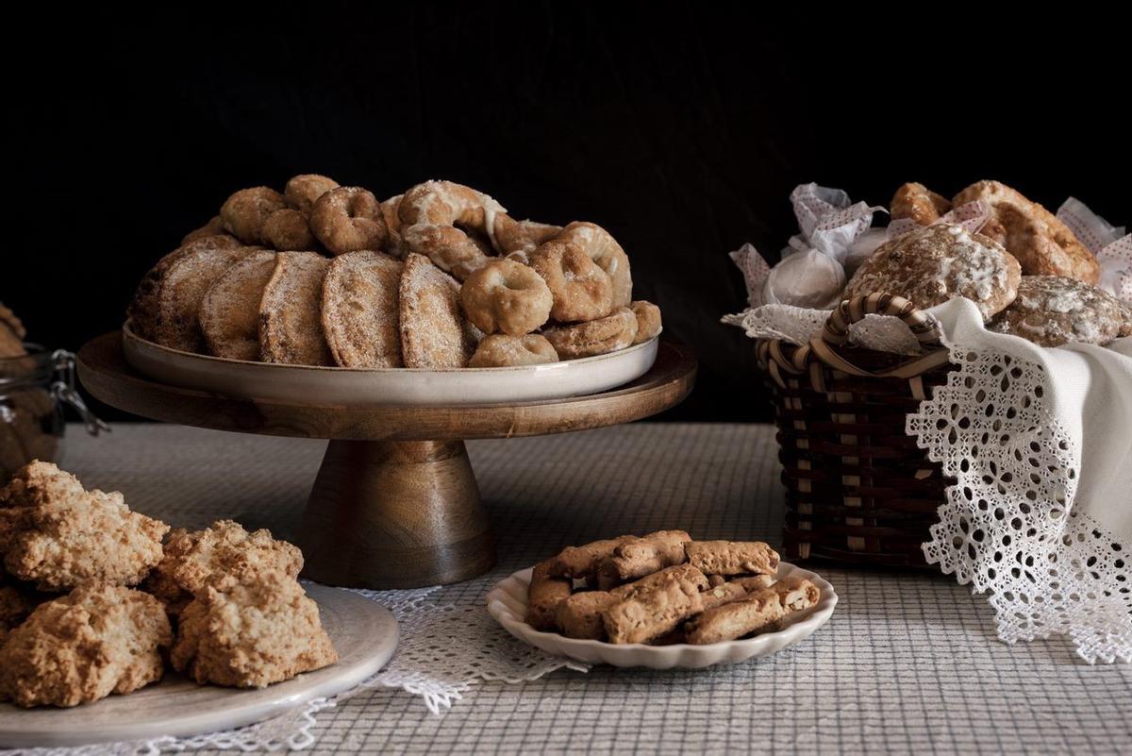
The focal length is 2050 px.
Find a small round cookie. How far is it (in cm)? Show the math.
Pixel: (940, 268)
Opposite edges: (858, 268), (1021, 273)
Size in the image = sqrt((1021 - 858)**2 + (273 - 268)**2) = 163 px
Actual size ~ 8.5 cm
Depth = focal length * actual size / size in the image = 2050 * 8.5 / 163 = 106.9 cm
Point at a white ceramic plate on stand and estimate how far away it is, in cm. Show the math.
Pixel: (385, 377)
Opposite edges: (126, 359), (639, 377)
Size in the image = sqrt((639 - 126)**2 + (377 - 359)**2) = 513 px
Actual size ~ 25.5 cm
Depth = focal length * actual size / size in the image = 2050 * 25.5 / 513 = 101.9 cm
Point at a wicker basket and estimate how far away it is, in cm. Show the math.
Pixel: (856, 439)
Opposite edges: (851, 299), (860, 562)
Size in the image = sqrt((860 - 851)**2 + (562 - 299)**2) = 263 px
Actual size ~ 13.7 cm
Depth = focal length * actual size / size in the image = 2050 * 13.7 / 263 = 106.8 cm
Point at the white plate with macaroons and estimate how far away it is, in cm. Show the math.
Pixel: (661, 653)
Opposite edges: (488, 613), (824, 623)
Size in the image = sqrt((824 - 488)**2 + (623 - 613)**2) = 336 px
Actual size ~ 15.5 cm
Depth = focal length * actual size / size in the image = 2050 * 15.5 / 336 = 94.6 cm
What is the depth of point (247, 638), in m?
0.906
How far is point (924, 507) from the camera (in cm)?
106.1
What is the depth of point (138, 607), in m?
0.918
